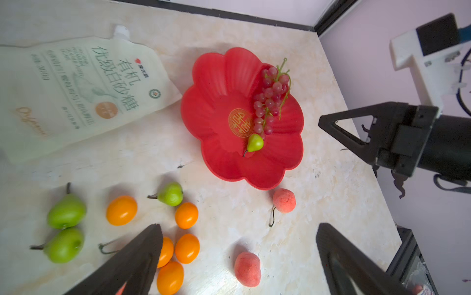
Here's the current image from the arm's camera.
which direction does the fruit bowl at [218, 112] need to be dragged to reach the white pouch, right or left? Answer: left
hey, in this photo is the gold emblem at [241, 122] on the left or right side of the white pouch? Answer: right
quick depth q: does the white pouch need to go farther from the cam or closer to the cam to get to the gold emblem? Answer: farther
